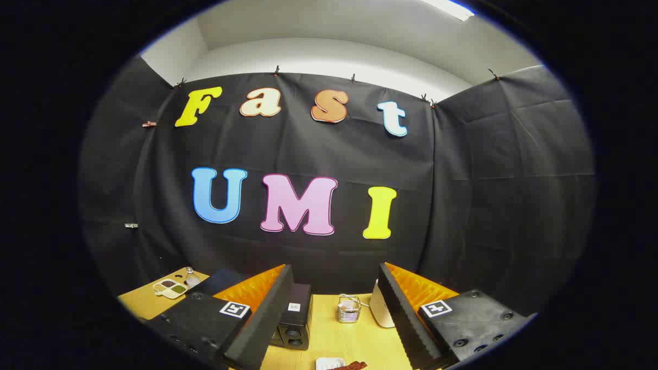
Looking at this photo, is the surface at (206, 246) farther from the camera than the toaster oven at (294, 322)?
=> yes
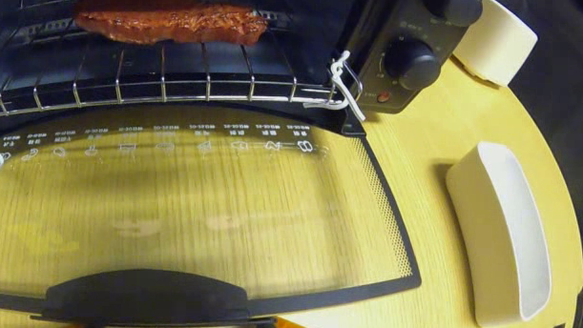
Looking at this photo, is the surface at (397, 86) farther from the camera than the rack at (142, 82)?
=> yes
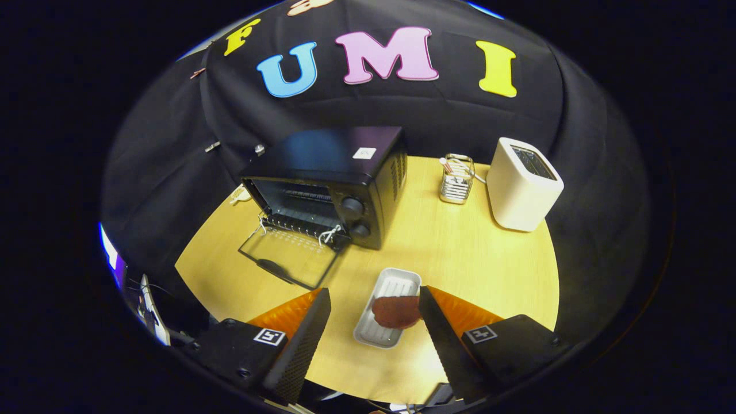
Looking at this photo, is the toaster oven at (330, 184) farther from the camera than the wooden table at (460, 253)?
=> no
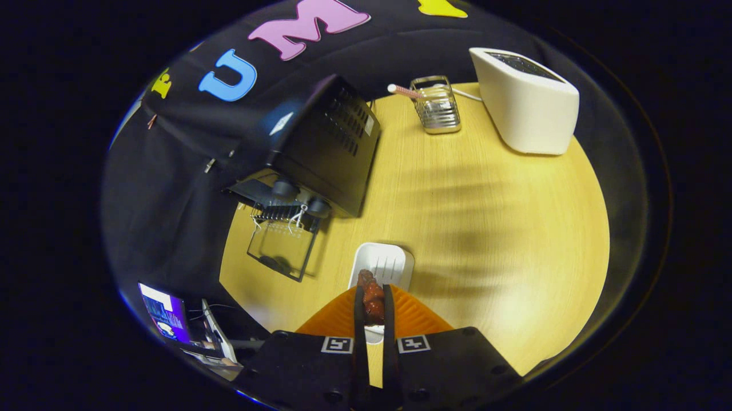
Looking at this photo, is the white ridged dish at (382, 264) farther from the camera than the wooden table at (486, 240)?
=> yes
